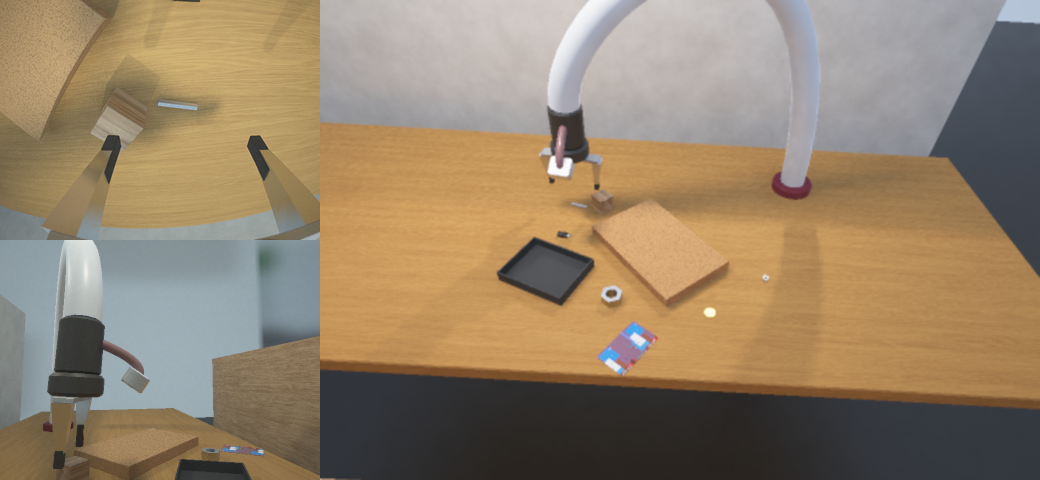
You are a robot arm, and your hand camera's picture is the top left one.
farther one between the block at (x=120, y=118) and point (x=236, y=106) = point (x=236, y=106)
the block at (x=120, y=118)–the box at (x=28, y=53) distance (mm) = 98
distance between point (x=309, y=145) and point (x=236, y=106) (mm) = 158
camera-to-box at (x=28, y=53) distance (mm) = 112
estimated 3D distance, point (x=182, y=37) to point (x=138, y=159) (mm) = 142
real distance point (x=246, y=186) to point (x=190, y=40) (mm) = 230
